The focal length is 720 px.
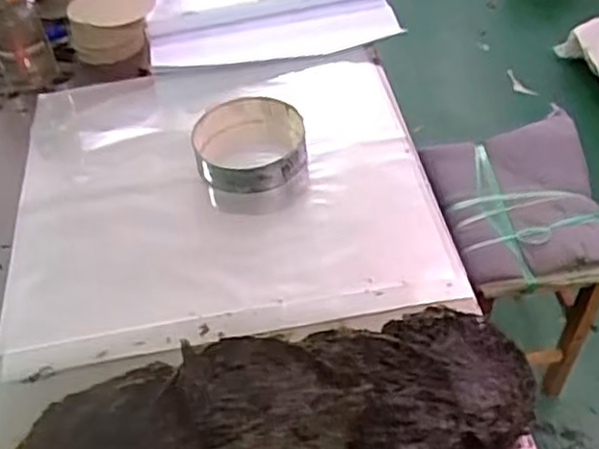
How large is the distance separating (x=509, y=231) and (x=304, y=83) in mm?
445

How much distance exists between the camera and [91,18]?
1.393m

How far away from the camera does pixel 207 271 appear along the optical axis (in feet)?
3.264

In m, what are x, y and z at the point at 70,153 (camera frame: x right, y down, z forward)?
(-0.414, -0.129, 1.296)

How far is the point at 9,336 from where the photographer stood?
94.9 centimetres

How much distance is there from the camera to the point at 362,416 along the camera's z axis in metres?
0.706

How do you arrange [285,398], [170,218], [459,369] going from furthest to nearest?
[170,218]
[459,369]
[285,398]

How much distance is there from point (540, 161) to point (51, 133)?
2.976 feet

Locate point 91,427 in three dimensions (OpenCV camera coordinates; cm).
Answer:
(-23.1, 22.5, 78.8)

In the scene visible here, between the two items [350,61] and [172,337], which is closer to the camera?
[172,337]

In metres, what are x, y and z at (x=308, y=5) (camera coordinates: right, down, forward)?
(0.018, -0.424, 1.400)

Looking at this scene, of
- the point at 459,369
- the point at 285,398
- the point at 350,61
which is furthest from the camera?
the point at 350,61

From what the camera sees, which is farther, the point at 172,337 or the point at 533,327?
the point at 533,327

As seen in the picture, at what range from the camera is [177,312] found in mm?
955

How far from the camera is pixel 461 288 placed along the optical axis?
95.8 centimetres

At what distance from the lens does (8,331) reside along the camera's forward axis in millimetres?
951

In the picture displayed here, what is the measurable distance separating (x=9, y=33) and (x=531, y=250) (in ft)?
3.380

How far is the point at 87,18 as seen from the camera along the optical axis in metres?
1.390

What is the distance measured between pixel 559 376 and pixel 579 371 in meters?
0.050

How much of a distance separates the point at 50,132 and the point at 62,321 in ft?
1.643

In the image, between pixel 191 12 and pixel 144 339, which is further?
pixel 191 12

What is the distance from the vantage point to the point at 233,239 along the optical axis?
3.481 feet

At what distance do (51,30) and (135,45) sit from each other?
245 mm
